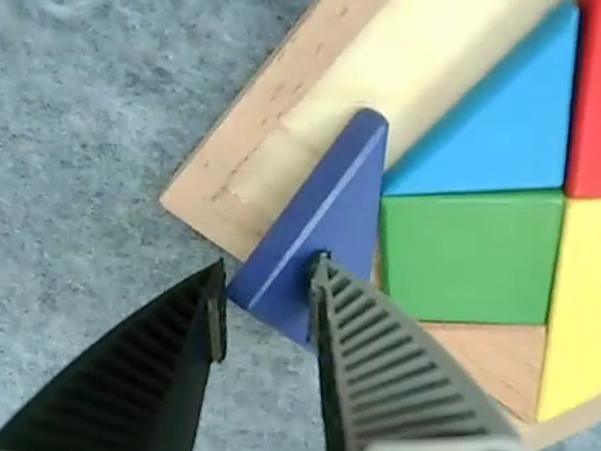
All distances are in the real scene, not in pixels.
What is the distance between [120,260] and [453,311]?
3.35 inches

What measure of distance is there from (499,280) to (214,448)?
0.380 ft

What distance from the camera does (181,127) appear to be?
0.138 m

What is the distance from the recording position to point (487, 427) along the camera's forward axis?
0.084 m

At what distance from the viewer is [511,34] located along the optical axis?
0.381ft

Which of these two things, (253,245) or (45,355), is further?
(45,355)

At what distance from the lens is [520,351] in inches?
5.98

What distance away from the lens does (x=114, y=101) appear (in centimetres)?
13.5

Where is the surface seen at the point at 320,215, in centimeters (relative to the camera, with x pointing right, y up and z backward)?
(0.4, 0.2, -12.1)

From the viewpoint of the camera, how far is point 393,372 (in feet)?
0.309

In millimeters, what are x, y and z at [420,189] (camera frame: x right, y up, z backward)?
(25, 8, -129)

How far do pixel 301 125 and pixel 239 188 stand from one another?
0.072 ft

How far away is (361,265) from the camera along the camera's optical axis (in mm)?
137

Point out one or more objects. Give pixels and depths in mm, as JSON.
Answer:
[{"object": "green square", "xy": [473, 258], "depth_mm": 137}]

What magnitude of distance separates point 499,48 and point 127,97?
0.078 m

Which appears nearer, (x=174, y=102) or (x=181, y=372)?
(x=181, y=372)

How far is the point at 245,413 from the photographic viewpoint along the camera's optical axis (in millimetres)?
193

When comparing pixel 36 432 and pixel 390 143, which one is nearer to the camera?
pixel 36 432
